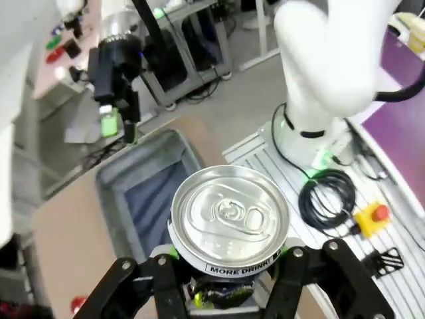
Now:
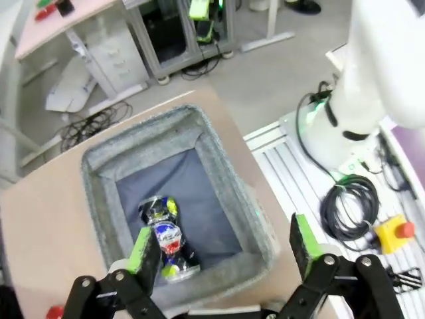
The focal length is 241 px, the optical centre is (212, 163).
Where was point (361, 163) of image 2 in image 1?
[331, 157]
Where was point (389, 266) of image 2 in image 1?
[374, 250]
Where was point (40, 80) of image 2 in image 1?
[57, 115]
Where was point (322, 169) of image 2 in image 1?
[297, 168]
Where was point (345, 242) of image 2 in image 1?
[326, 231]
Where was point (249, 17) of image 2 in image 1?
[244, 37]
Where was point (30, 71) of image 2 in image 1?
[47, 107]
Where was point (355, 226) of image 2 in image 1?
[334, 215]
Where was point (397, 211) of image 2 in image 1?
[377, 197]
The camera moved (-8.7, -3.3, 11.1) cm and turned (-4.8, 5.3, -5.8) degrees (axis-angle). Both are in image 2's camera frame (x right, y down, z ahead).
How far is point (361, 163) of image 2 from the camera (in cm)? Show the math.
Same point in image 1: (331, 157)
Lens distortion: too large to triangulate
Depth by eye: about 48.9 cm
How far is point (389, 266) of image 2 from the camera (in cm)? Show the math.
Same point in image 1: (374, 250)
Lens distortion: too large to triangulate
Depth by eye: about 43.8 cm
